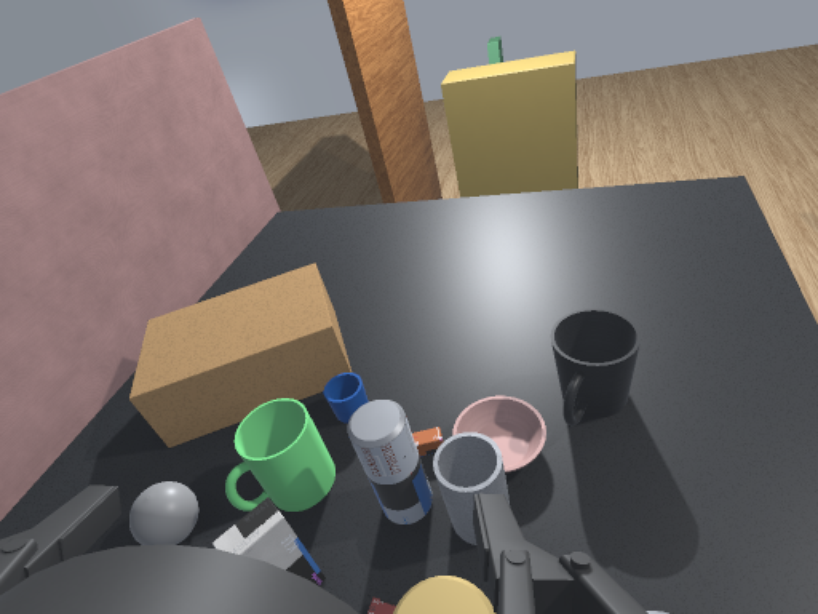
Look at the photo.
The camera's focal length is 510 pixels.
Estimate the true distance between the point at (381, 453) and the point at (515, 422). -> 0.196 m
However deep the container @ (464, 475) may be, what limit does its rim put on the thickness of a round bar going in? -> 0.052 m
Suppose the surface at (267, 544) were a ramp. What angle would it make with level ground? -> 89 deg
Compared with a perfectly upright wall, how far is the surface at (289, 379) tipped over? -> 0 deg
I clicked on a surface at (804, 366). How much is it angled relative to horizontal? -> 0 deg
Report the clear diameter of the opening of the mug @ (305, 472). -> 0.073 m
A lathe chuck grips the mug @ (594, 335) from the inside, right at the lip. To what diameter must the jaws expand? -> 0.081 m
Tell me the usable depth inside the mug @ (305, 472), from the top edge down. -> 0.089 m
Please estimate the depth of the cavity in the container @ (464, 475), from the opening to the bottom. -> 0.089 m
